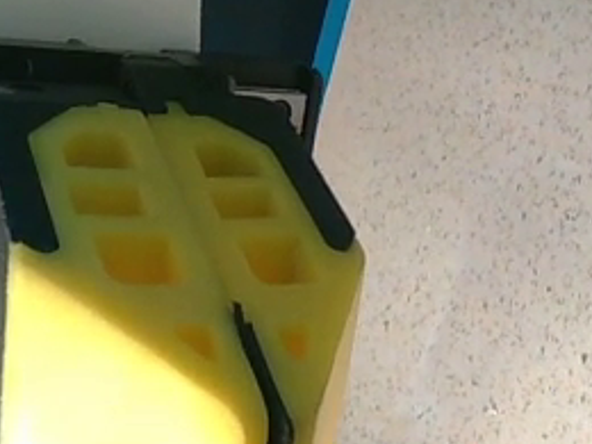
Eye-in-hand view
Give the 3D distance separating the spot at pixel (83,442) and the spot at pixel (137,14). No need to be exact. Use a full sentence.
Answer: As the crow flies, the spot at pixel (83,442) to the spot at pixel (137,14) is 85 mm.
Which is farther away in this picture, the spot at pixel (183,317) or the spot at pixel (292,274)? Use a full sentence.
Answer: Of the spot at pixel (183,317) and the spot at pixel (292,274), the one with the larger depth is the spot at pixel (292,274).
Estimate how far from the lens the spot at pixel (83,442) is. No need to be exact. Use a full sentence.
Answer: The distance from the camera to the spot at pixel (83,442) is 108 mm.
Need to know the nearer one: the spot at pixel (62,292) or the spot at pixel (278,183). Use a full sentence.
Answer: Comparing the spot at pixel (62,292) and the spot at pixel (278,183), the smaller distance from the camera belongs to the spot at pixel (62,292).
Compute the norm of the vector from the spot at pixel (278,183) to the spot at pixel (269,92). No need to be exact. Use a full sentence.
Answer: Measured in 3D, the distance from the spot at pixel (278,183) to the spot at pixel (269,92) is 52 mm.
